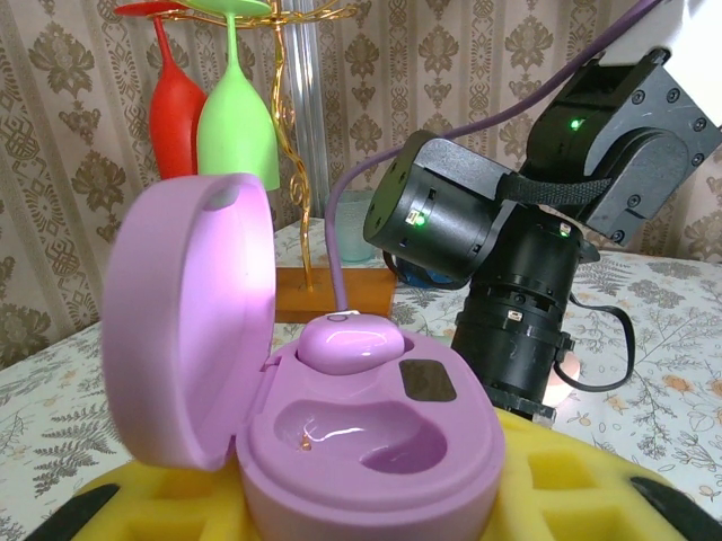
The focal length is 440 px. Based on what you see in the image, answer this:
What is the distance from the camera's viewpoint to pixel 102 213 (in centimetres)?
54.2

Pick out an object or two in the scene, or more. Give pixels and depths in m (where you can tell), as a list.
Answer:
- lilac charging case (371, 452): 0.065 m
- lid (186, 326)

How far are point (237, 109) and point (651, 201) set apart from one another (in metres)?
0.346

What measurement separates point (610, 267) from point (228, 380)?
0.638 metres

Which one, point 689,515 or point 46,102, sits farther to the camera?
point 46,102

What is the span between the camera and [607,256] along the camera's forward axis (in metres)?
0.639

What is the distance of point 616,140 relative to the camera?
0.686 feet

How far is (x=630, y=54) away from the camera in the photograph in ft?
0.726

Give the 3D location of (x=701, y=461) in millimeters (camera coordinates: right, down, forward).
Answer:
(236, 134, 305)

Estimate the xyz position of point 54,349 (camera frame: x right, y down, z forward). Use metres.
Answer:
(-0.345, 0.088, 0.484)

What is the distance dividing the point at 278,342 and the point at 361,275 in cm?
15.8

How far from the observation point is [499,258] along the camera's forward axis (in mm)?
248

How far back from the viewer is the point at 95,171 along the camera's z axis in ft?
1.733

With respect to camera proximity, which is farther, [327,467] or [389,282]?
[389,282]

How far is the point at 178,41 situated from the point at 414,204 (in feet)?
1.818

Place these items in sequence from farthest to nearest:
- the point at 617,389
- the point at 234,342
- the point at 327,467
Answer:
1. the point at 617,389
2. the point at 234,342
3. the point at 327,467

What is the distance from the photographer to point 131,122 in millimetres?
560

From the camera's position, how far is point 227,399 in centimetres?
7.2
